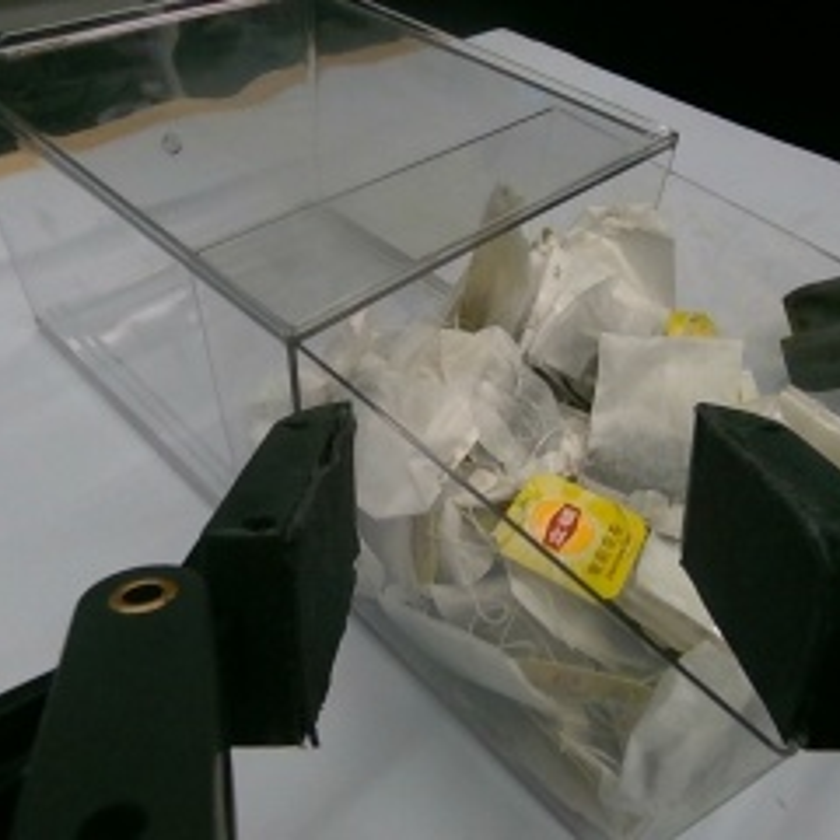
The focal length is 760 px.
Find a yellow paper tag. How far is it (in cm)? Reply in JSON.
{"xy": [589, 533], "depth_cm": 18.5}
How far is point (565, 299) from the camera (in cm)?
22.9
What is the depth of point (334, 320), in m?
0.164
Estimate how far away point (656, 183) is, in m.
0.240
